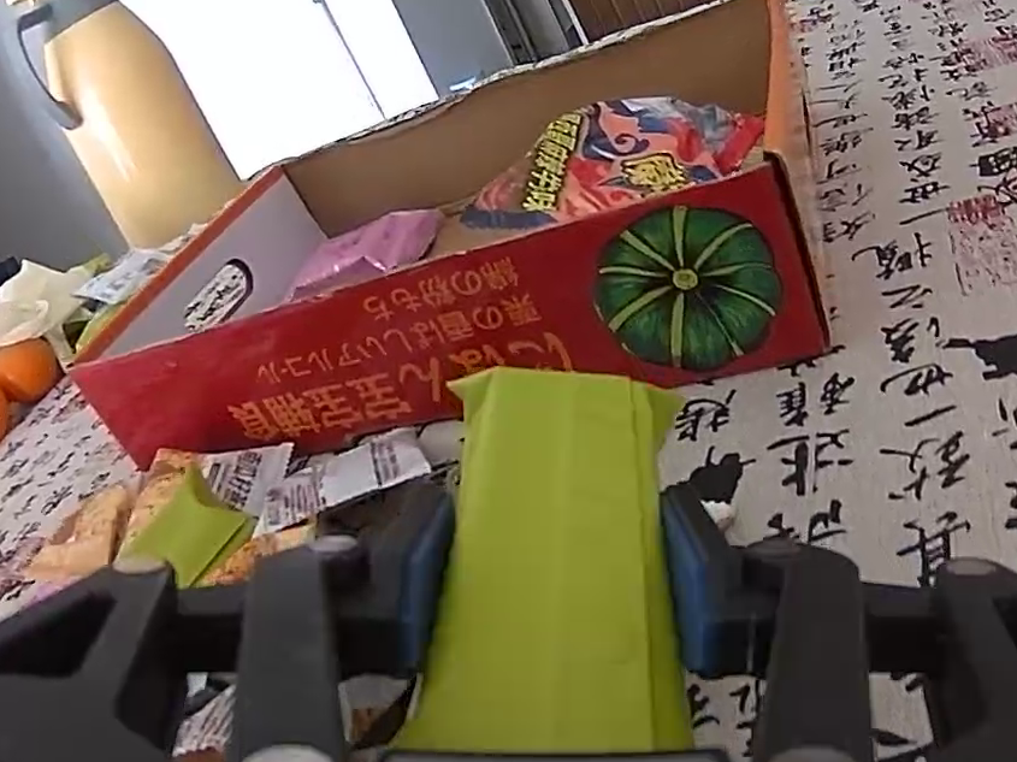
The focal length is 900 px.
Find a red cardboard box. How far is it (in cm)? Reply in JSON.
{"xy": [341, 365], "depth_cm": 32.5}
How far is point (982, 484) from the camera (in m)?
0.206
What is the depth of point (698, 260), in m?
0.270
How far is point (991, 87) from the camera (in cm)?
39.7
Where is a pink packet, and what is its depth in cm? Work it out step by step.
Position in the image: (394, 240)
Edges: (296, 276), (440, 224)
Span in the image = √((440 − 296)² + (276 − 224)²) = 153 px
Actual span ≈ 9.0 cm
Distance from the camera = focal length × actual span / span in the image = 900 × 9.0 / 153 = 52.9 cm
